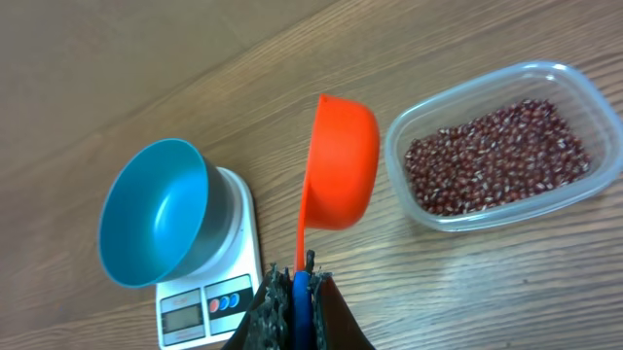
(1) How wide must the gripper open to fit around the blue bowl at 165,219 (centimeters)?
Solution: About 16.6 cm, judging by the image.
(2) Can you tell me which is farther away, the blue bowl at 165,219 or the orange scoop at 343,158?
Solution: The blue bowl, it's more distant.
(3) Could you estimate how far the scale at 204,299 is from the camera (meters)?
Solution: That's 0.373 m.
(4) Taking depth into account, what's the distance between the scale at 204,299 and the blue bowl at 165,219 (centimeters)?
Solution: Straight line: 12.2 cm.
